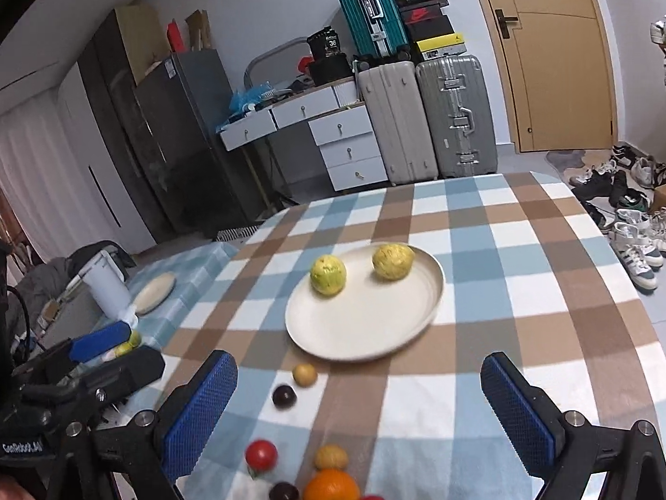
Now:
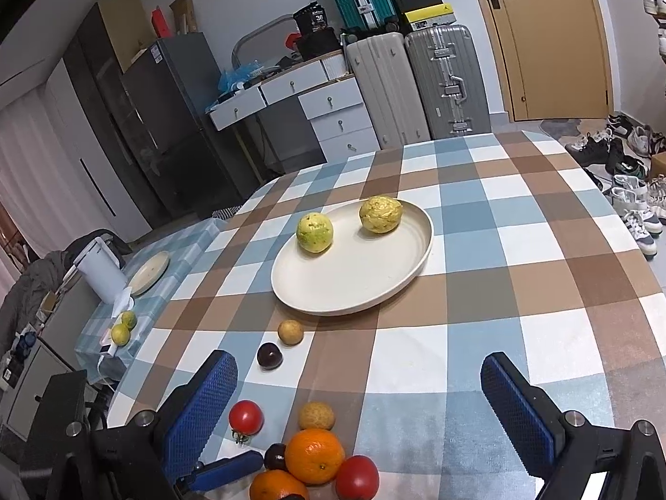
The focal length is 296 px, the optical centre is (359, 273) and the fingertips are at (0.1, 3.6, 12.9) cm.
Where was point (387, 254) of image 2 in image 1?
[399, 302]
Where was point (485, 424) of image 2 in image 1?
[487, 468]
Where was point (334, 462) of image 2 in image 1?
out of view
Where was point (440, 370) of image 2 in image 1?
[448, 417]
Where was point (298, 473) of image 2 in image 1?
out of view
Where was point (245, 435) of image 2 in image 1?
[260, 471]
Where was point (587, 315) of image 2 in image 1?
[586, 366]
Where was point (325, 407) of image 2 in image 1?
[340, 450]
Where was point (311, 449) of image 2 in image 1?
[329, 489]
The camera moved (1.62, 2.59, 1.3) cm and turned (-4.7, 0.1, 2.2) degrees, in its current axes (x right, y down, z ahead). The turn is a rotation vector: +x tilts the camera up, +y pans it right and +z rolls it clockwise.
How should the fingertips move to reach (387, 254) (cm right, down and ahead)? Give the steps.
Same point in image 1: (399, 302)
Lens distortion: small
Corrected for the turn = (399, 302) rotated by (4.7, -0.1, -2.2) degrees = (399, 276)
Shift in y = 276 − 254 = 22 px
Pixels from centre = 276 − 273 = 3 px
Depth = (focal length × move down − pixels from centre × move ahead) ÷ shift = (296 × 2.59 − 3 × 1.3) ÷ 22 = (766.64 − 3.9) ÷ 22 = 762.74 ÷ 22 = 34.7 cm
Right of the camera = (x − centre x) × depth ÷ focal length = (387 − 359) × 34.7 ÷ 296 = 3.3 cm
Down from the camera = (y − centre y) × depth ÷ focal length = (254 − 273) × 34.7 ÷ 296 = -2.2 cm
From the fingertips = (right, down, depth) − fingertips = (3.3, -2.2, 34.7) − (0.1, 3.6, 12.9) = (3.2, -5.8, 21.8) cm
Between the fingers? no
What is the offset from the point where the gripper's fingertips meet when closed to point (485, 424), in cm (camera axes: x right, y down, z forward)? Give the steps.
Same point in image 1: (487, 468)
Lens distortion: too large to triangulate
Estimated depth ≈ 18.6 cm
Right of the camera ≈ 9.4 cm
Down from the camera ≈ 11.3 cm
From the fingertips = (right, down, depth) − fingertips = (9.4, 11.3, 18.6) − (0.1, 3.6, 12.9) = (9.3, 7.7, 5.7) cm
Between the fingers? no
